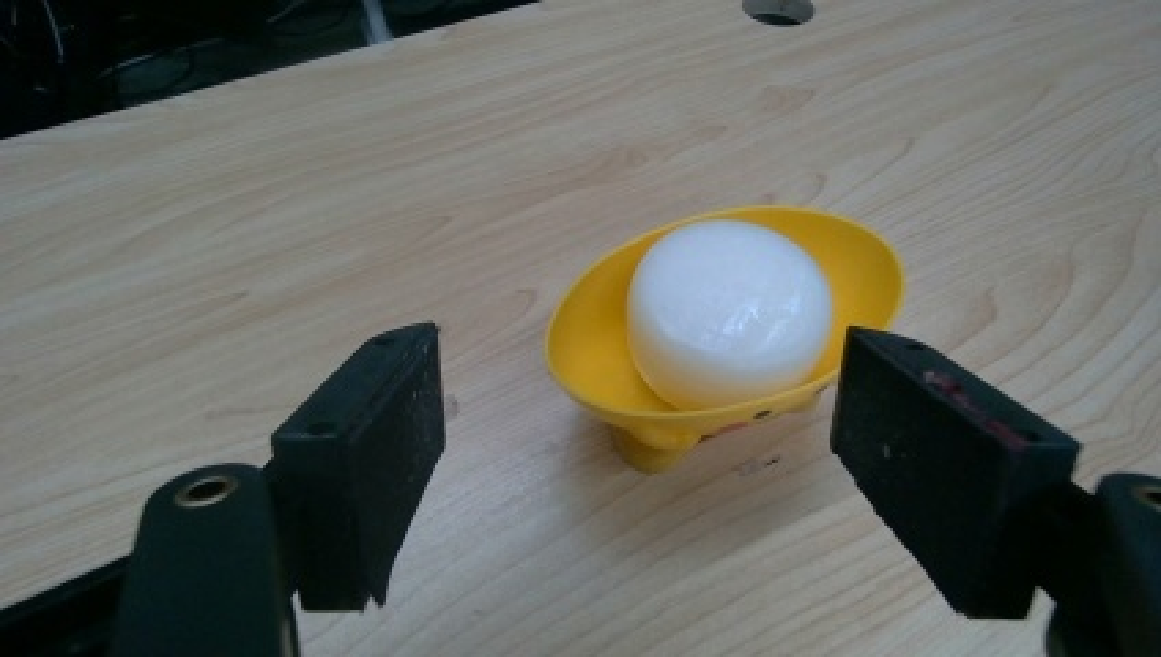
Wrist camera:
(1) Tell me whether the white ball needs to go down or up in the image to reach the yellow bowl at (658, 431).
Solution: down
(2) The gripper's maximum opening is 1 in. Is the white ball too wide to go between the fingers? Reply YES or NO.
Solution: YES.
